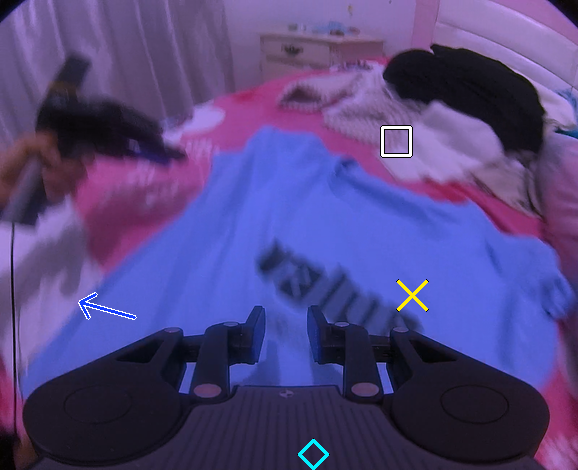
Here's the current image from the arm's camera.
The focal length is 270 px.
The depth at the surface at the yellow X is 24 cm.
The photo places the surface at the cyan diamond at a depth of 4 cm.
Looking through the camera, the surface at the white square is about 41 cm away.
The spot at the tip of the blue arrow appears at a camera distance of 24 cm.
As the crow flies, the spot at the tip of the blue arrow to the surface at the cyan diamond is 32 cm.
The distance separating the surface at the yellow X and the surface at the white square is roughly 29 cm.
